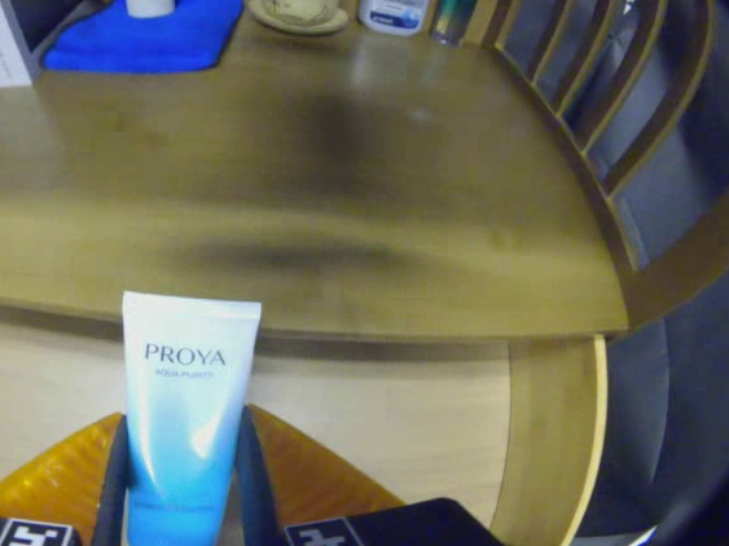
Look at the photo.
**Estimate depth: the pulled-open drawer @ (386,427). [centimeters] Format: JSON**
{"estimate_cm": 28.7}

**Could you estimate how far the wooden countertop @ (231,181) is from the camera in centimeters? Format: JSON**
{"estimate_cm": 20.4}

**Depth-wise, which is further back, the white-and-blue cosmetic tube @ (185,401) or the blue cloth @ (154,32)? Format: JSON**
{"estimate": "blue cloth"}

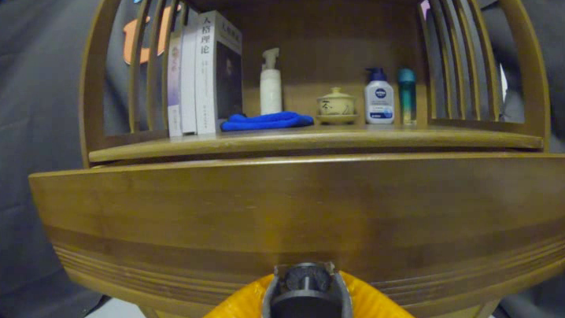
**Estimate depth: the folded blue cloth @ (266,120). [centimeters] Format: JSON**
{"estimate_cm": 42.4}

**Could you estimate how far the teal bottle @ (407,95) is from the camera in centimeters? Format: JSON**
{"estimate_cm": 48.3}

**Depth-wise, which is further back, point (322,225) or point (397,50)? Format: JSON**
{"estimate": "point (397,50)"}

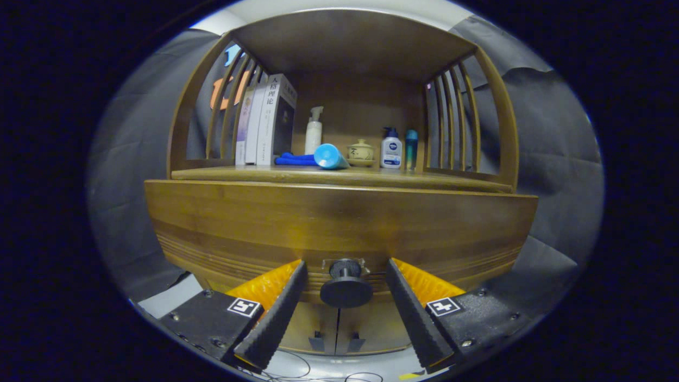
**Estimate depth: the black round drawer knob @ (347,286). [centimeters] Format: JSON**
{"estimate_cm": 11.0}

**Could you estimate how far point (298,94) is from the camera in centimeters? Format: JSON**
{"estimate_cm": 46.0}

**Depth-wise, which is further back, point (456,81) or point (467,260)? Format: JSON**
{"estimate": "point (456,81)"}

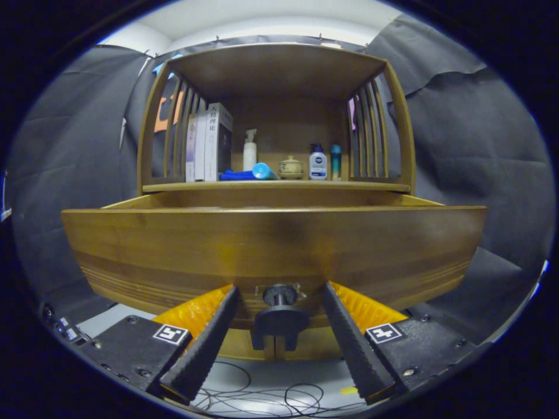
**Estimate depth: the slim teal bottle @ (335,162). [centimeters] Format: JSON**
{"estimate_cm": 61.0}

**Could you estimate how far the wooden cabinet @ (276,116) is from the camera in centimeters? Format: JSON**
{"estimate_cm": 58.6}

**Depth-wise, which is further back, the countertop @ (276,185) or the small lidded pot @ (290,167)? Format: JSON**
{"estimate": "small lidded pot"}

